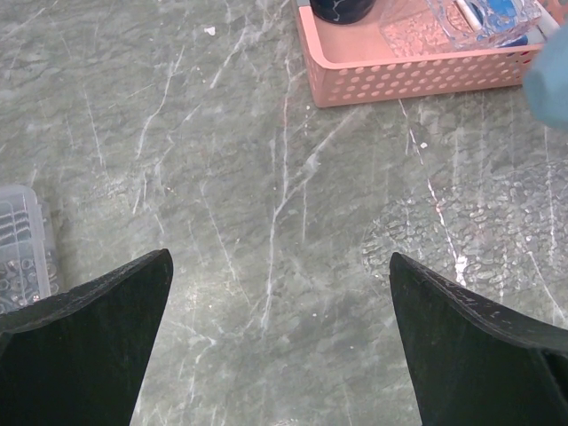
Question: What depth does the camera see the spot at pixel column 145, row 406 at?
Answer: about 32.5 cm

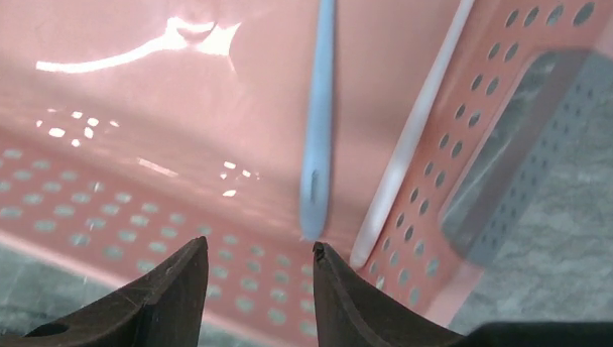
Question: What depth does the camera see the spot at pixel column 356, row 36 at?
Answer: about 21.8 cm

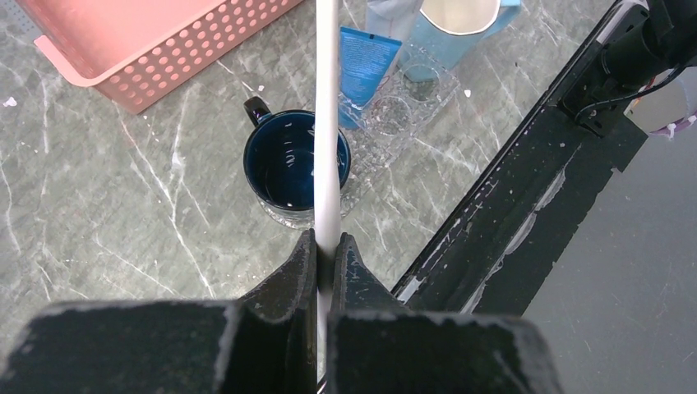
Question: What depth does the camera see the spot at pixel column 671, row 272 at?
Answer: about 40.7 cm

